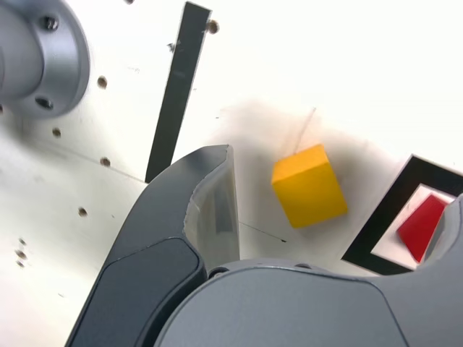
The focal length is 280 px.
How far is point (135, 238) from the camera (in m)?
0.08
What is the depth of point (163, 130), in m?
0.23
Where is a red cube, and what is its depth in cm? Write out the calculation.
Pixel: (421, 226)
Edges: (407, 248), (433, 193)
Size in pixels = √((433 - 407)² + (248 - 193)²) = 61 px
Physical size ≈ 5.0 cm
Depth = focal length · physical size / size in pixels = 280 · 5.0 / 61 = 23.0 cm
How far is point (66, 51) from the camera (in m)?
0.21
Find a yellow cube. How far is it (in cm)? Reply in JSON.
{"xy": [309, 185], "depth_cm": 18.5}
